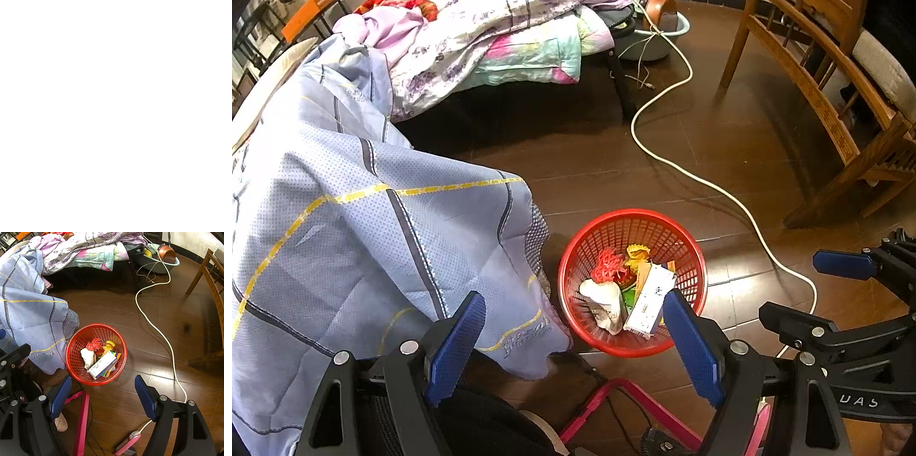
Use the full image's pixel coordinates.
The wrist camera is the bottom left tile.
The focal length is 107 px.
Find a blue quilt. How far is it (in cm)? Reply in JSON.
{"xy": [22, 311], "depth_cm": 19.9}
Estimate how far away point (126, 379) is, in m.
0.482
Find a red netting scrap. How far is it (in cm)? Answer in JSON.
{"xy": [94, 344], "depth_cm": 41.6}
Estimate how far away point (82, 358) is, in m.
0.447
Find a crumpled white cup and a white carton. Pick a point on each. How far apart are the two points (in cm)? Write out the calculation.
Crumpled white cup: pixel (88, 356), depth ≈ 39.9 cm
White carton: pixel (103, 364), depth ≈ 36.8 cm
Difference in the image plane ≈ 6.2 cm
Depth difference = 39.9 - 36.8 = 3.1 cm
Straight-line distance = sqrt(difference in the image plane^2 + depth difference^2) = sqrt(6.2^2 + 3.1^2) = 6.9 cm
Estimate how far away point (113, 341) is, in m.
0.421
